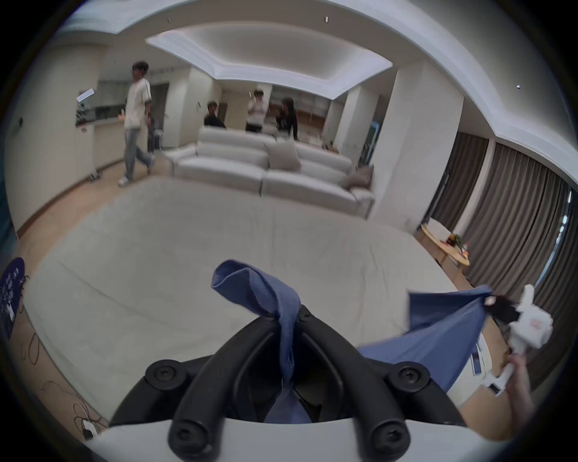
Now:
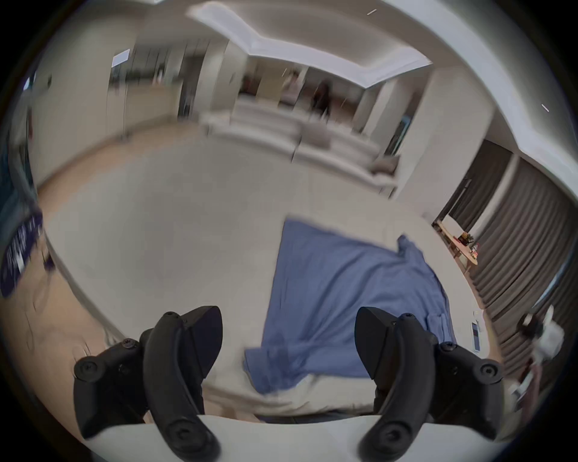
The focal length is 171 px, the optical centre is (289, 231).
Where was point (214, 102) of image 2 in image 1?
[182, 131]
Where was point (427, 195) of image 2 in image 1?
[407, 201]
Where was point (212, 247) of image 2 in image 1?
[157, 337]
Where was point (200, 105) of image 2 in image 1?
[169, 136]
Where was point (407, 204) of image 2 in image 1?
[388, 214]
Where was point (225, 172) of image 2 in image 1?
[176, 225]
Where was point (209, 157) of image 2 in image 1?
[162, 205]
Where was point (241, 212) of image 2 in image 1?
[187, 284]
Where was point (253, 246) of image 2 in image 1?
[200, 333]
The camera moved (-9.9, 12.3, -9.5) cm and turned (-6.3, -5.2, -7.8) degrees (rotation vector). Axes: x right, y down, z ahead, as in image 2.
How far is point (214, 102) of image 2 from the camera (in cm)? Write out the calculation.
In image 1: (182, 131)
Lens distortion: too large to triangulate
Estimated depth ≈ 353.1 cm
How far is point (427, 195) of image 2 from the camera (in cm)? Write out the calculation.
In image 1: (407, 201)
Lens distortion: too large to triangulate
Estimated depth ≈ 167.8 cm
